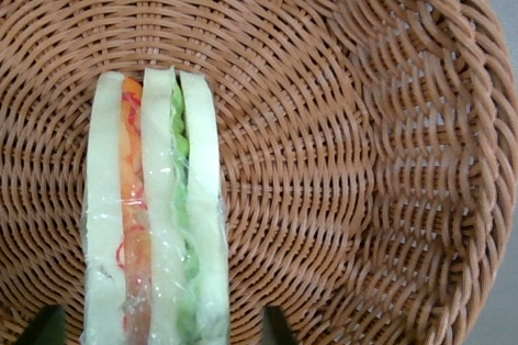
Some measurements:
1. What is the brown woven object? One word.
Basket
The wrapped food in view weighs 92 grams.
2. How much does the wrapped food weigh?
The wrapped food weighs 92 grams.
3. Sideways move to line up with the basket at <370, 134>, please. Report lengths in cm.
9.5 to the right
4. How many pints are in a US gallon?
8 pints
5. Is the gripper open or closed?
It looks open.
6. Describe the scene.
A sandwich in clear plastic wrap lies in a brown woven basket. It has pale bread with layers of orange and green filling. Dark gripper tips show at the bottom edge, and a grey surface is visible at the right.
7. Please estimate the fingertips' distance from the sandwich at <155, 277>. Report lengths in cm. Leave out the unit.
3.8
